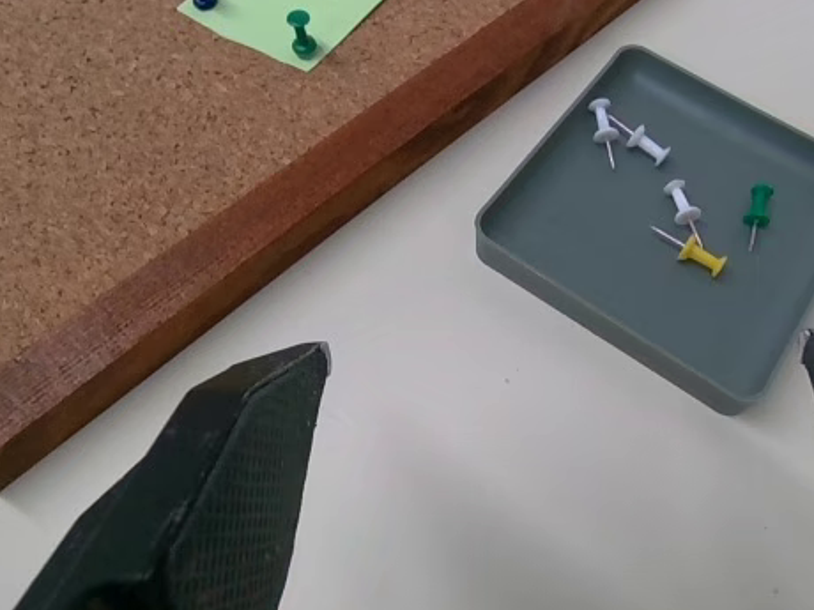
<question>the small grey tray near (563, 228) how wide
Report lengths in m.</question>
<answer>0.090m</answer>
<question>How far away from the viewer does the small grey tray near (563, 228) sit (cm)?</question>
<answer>20.0cm</answer>
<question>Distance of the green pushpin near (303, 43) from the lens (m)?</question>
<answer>0.212m</answer>
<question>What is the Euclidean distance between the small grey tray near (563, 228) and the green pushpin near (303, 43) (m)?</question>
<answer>0.099m</answer>
